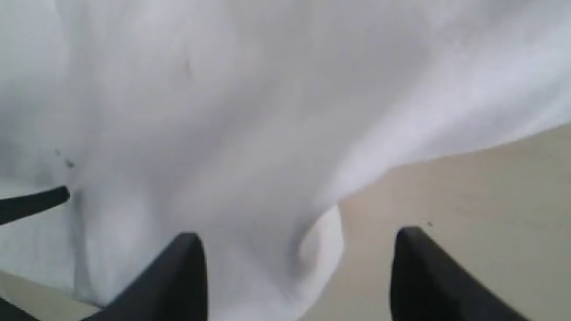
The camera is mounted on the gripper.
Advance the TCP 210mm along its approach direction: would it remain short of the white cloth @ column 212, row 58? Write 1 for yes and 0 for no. 0
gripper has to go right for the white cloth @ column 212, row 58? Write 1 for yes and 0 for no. 0
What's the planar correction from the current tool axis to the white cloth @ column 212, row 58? 30mm to the left, 29mm up
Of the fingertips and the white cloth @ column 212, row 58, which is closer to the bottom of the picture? the fingertips
